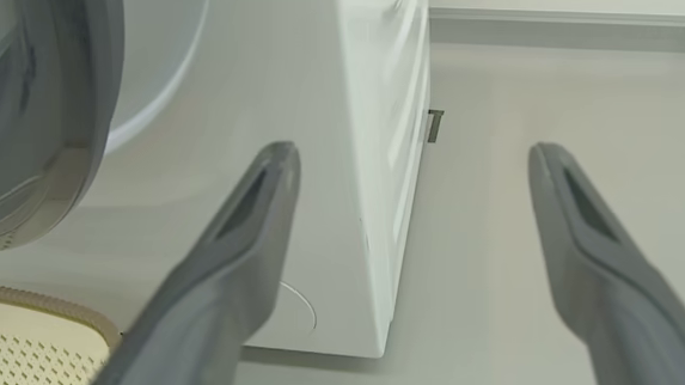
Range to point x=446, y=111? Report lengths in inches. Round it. Its depth is about 35 in.
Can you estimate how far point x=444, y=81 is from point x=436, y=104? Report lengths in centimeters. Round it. Around 7 cm.
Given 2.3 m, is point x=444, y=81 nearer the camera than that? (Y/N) Y
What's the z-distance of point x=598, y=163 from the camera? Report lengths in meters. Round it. It's about 0.76 m away.
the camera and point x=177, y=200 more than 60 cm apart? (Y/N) N
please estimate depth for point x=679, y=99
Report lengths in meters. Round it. Point x=679, y=99 sits about 0.86 m away.
